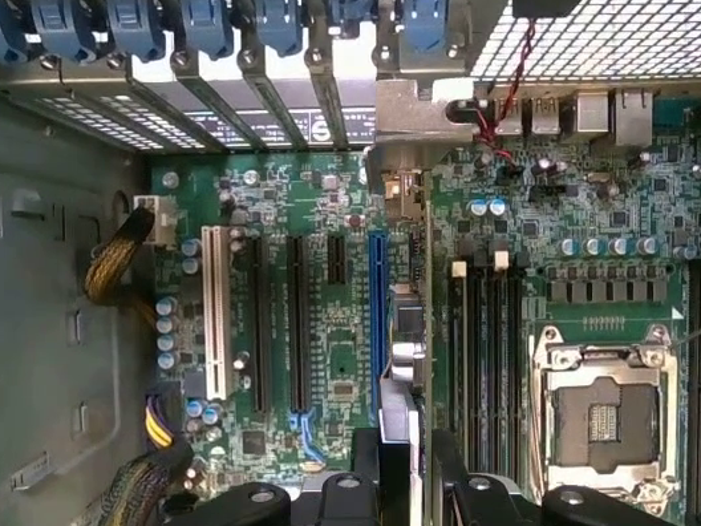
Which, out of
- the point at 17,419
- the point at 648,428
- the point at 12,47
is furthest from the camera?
the point at 648,428

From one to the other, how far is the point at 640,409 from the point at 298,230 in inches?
7.78

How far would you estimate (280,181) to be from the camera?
10.53 inches

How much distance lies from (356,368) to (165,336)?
0.10 meters

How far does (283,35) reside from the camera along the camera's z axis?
0.485ft

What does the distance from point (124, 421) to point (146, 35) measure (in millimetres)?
178

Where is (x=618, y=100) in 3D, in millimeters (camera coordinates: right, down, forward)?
(118, -72, 230)

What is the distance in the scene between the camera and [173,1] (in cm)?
15.1

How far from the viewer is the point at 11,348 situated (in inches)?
6.95

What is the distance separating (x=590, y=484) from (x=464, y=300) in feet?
0.38

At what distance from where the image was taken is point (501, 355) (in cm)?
26.2

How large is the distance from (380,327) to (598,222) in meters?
0.12

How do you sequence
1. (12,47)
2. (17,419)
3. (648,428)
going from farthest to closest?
(648,428), (17,419), (12,47)

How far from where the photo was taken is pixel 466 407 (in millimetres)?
263

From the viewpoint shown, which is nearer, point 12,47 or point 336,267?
point 12,47

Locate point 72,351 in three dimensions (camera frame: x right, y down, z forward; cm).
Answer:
(-11.2, 3.6, 21.1)

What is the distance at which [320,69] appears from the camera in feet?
0.53

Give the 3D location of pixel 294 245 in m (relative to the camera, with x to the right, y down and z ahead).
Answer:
(-0.028, -0.009, 0.262)

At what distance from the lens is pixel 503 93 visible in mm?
237

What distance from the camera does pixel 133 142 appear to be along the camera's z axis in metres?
0.24

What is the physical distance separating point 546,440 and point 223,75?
0.23 meters

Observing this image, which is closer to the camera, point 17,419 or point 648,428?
point 17,419

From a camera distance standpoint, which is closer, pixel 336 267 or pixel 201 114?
pixel 201 114
